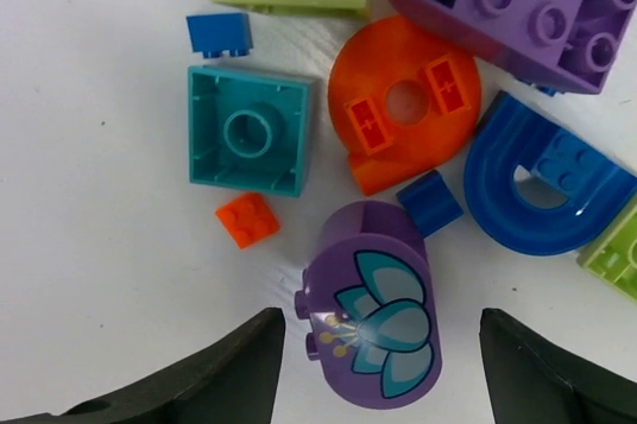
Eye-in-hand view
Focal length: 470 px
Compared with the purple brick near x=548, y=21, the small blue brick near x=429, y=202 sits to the left in the photo.
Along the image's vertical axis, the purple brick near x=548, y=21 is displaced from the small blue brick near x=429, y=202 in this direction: up.
